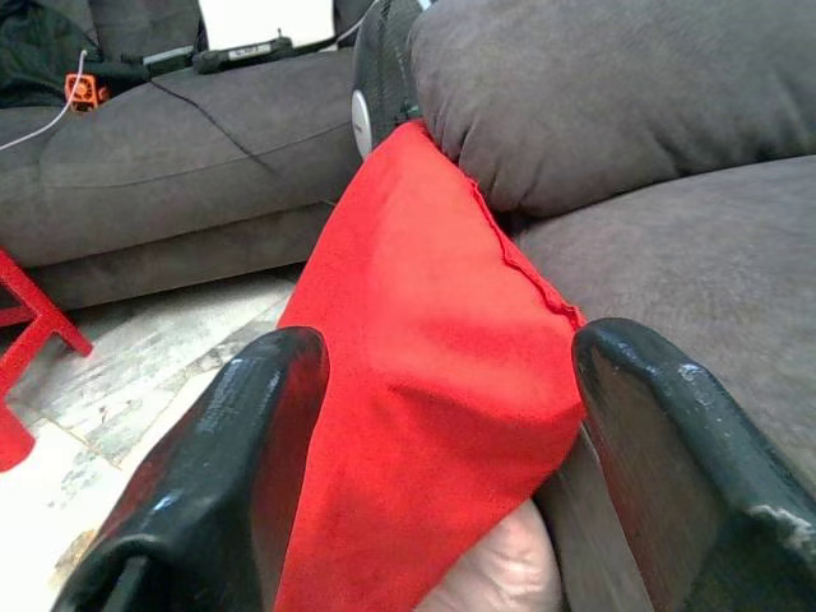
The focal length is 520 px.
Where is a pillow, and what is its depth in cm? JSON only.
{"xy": [421, 346], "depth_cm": 26.0}
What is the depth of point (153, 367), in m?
0.996
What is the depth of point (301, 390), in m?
0.083
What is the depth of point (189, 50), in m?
1.095
